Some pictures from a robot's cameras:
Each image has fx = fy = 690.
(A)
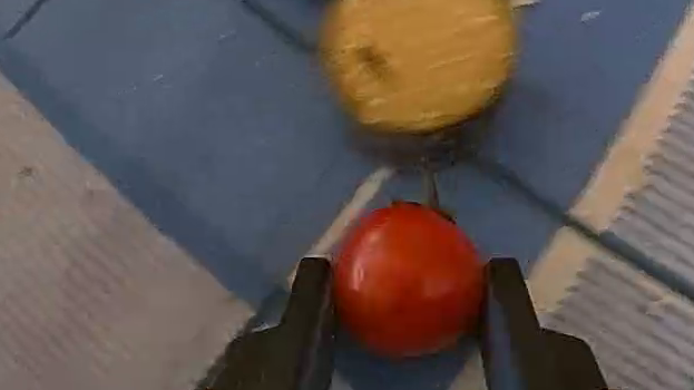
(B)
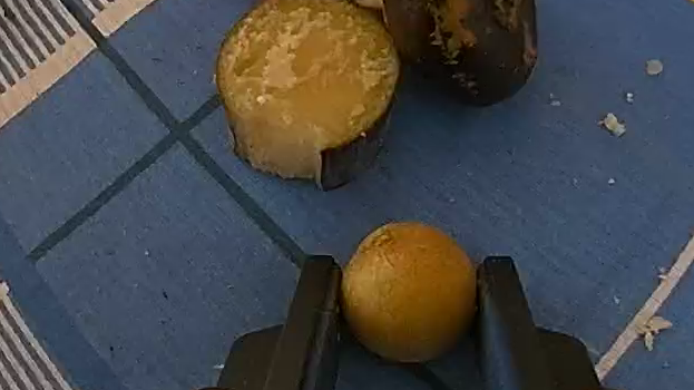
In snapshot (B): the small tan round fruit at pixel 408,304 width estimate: 2.3 centimetres
